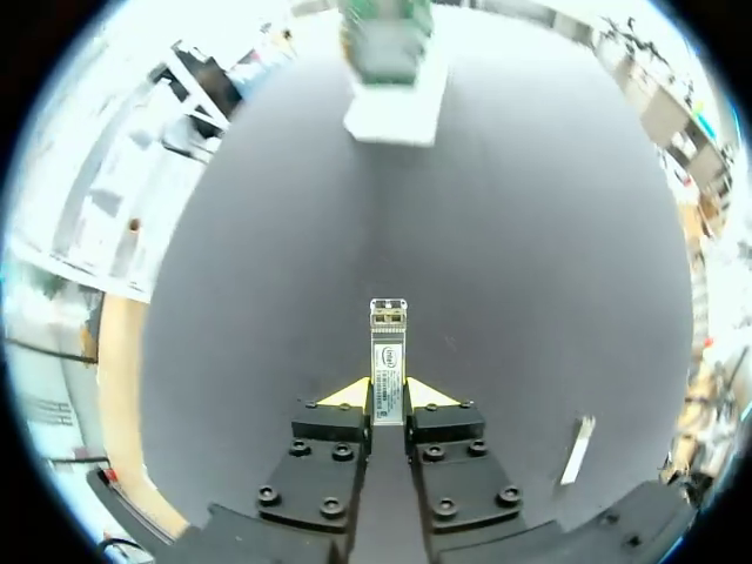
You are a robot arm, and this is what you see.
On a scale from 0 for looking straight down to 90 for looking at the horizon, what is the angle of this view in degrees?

17

